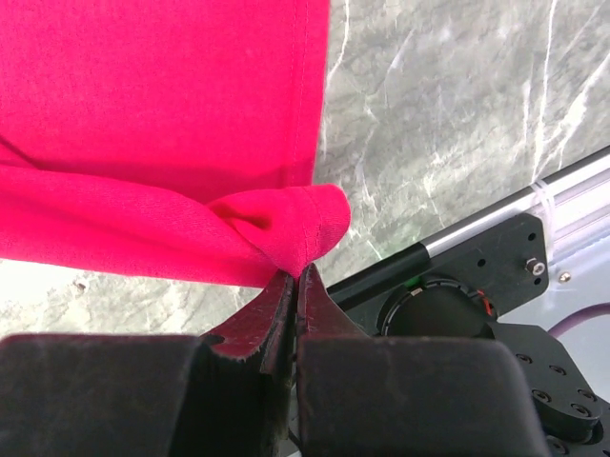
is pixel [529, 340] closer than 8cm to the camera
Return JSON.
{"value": false}
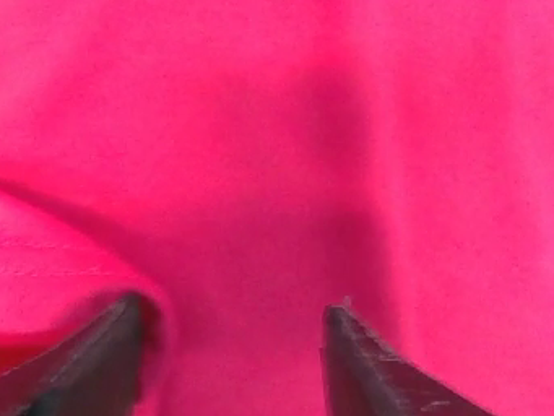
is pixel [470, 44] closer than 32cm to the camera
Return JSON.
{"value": true}
